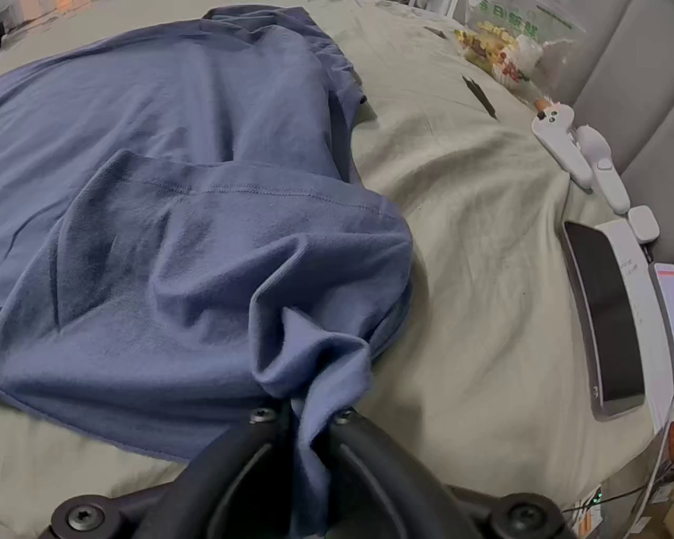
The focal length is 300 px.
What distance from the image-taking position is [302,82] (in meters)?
0.21

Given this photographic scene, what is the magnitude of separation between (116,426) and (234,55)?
13.78 inches

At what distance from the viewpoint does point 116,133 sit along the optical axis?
0.17 metres

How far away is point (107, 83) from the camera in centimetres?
20.3

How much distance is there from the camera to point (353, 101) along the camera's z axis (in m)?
0.23

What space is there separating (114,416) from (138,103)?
0.790 feet

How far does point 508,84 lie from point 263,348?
0.54m

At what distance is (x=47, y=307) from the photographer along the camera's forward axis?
100 mm

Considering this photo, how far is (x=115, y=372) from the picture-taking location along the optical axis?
9.3 cm

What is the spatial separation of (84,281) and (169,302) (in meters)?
0.05

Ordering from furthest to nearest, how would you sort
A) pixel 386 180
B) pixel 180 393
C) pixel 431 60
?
pixel 431 60, pixel 386 180, pixel 180 393

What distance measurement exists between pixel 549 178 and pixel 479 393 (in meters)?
0.26

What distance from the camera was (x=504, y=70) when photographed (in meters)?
0.37

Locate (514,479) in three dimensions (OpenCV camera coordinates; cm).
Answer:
(9.7, 10.9, 11.4)

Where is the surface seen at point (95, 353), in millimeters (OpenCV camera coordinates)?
(-103, 37, 97)

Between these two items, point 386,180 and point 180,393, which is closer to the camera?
point 180,393

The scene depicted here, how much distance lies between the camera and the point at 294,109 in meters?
0.19

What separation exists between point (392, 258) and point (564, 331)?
139mm

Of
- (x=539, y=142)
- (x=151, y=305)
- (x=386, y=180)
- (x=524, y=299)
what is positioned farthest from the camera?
(x=539, y=142)

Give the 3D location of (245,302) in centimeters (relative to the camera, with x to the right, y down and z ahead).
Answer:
(-3.8, 1.4, 12.0)

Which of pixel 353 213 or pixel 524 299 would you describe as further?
pixel 524 299

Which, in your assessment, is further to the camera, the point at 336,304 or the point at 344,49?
the point at 344,49

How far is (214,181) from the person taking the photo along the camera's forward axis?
0.482 feet
